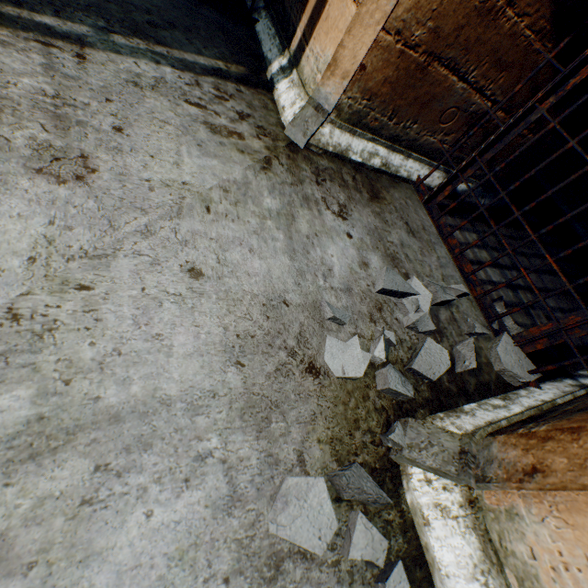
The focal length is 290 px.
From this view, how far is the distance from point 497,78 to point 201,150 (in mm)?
1760

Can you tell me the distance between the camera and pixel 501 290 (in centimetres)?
206

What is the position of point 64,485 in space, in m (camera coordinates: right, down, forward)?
(-0.46, 0.39, 0.59)

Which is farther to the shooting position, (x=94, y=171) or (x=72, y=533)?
(x=94, y=171)

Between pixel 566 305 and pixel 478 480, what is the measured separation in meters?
2.55

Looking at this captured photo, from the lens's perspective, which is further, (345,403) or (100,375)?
(345,403)

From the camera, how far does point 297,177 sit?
154cm

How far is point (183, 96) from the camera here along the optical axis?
1.41m

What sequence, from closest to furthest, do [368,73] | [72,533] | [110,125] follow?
1. [72,533]
2. [110,125]
3. [368,73]

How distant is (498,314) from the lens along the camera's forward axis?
1.66m

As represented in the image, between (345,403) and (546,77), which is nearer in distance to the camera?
(345,403)

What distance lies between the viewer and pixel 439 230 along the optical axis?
6.51 ft

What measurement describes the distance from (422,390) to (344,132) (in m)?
1.50

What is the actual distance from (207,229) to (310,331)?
0.54m

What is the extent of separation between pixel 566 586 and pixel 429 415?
50cm

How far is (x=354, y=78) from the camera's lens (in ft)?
5.06

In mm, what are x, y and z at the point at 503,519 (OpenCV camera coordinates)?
(564, 609, 793)

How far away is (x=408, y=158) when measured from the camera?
2076 millimetres

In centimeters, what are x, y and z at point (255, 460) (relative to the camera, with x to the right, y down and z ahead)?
(-10, 44, 78)

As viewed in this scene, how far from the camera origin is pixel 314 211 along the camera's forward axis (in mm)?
1462

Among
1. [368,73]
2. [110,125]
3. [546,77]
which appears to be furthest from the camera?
[546,77]

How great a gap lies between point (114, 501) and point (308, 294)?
82 cm

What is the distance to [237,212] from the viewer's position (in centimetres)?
120
